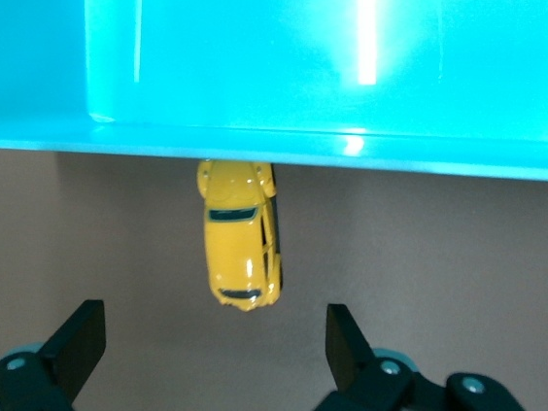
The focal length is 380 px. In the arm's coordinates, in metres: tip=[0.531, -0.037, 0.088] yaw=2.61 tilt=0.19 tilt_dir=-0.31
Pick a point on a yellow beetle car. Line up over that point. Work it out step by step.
Yellow beetle car: pixel (238, 189)
Spot straight below the gripper: (243, 270)
Error right in the picture ≈ -0.003 m
Error up in the picture ≈ 0.048 m
Picture right, in the arm's axes = (cos(yaw), sin(yaw)) = (cos(2.61), sin(2.61)) = (-0.862, 0.507)
Picture up, in the arm's axes = (-sin(yaw), cos(yaw)) = (-0.507, -0.862)
Move = error right · picture right + error up · picture up = -0.003 · (-0.862, 0.507) + 0.048 · (-0.507, -0.862) = (-0.022, -0.043) m
Target = tip + move = (0.531, -0.037) + (-0.022, -0.043) = (0.509, -0.080) m
Distance to move = √((-0.022)² + (-0.043)²) = 0.048 m
Lined up before moving (within 0.02 m)? 0.048 ≥ 0.02, so no
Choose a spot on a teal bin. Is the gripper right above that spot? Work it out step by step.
Teal bin: pixel (387, 56)
Spot straight below the gripper: (243, 270)
Error right in the picture ≈ 0.085 m
Error up in the picture ≈ 0.125 m
Picture right, in the arm's axes = (cos(yaw), sin(yaw)) = (cos(2.61), sin(2.61)) = (-0.862, 0.507)
Picture up, in the arm's axes = (-sin(yaw), cos(yaw)) = (-0.507, -0.862)
Move = error right · picture right + error up · picture up = 0.085 · (-0.862, 0.507) + 0.125 · (-0.507, -0.862) = (-0.137, -0.065) m
Target = tip + move = (0.531, -0.037) + (-0.137, -0.065) = (0.394, -0.102) m
Distance to move = √((-0.137)² + (-0.065)²) = 0.152 m
Lined up (within 0.02 m)? 0.152 ≥ 0.02, so no
